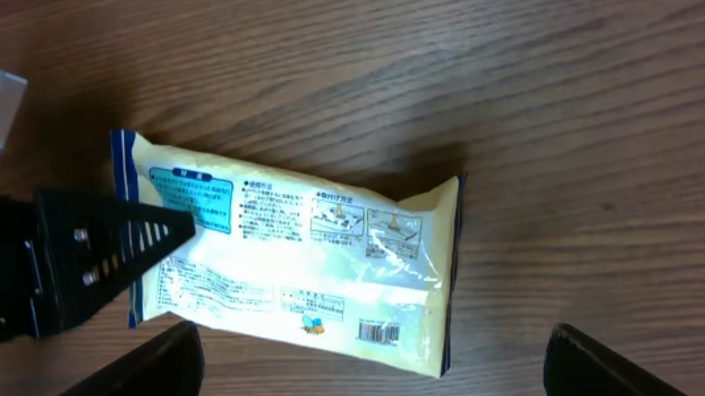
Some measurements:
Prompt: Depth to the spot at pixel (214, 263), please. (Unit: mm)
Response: The depth is 275 millimetres.

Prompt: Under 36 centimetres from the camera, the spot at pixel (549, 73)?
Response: yes

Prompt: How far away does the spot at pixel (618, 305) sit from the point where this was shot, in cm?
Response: About 25.9 centimetres from the camera.

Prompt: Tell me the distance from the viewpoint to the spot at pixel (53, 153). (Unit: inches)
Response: Somewhere near 12.6 inches.

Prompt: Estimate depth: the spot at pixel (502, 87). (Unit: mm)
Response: About 246 millimetres from the camera.

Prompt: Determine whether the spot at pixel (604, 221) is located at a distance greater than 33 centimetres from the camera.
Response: no

